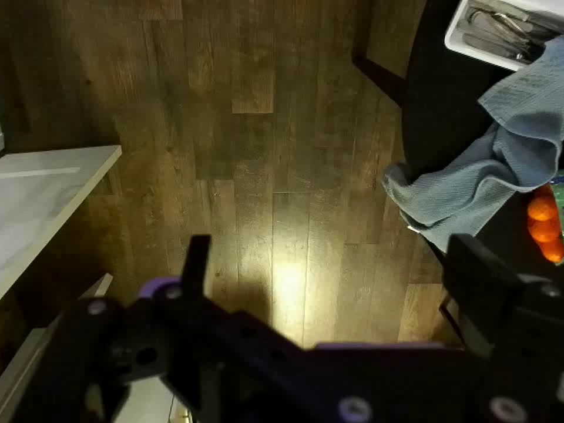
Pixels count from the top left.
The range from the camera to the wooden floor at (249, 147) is 1432 millimeters.
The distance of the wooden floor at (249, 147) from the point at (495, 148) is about 976 millimeters.
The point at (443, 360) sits 95 millimeters from the camera.
